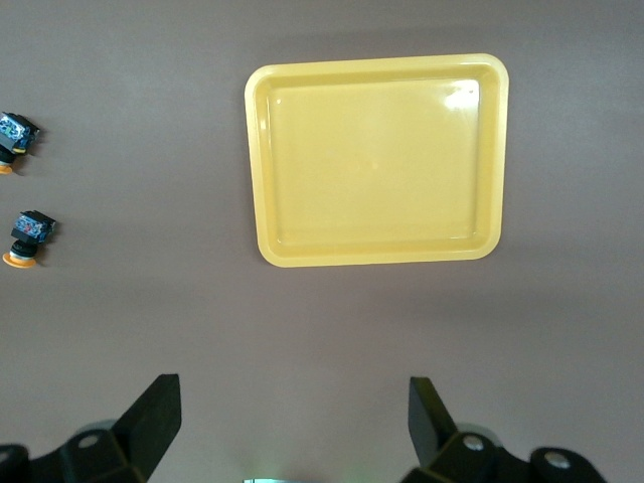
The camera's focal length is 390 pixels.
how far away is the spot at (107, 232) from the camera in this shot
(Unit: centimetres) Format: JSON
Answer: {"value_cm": 56.7}
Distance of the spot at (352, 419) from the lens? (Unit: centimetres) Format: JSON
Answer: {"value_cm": 63.0}
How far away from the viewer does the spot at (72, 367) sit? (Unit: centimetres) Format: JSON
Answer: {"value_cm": 62.0}
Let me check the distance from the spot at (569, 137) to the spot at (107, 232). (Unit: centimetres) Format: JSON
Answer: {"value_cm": 66.4}
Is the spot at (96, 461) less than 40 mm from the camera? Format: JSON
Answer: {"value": false}
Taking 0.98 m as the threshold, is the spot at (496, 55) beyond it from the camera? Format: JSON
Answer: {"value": false}
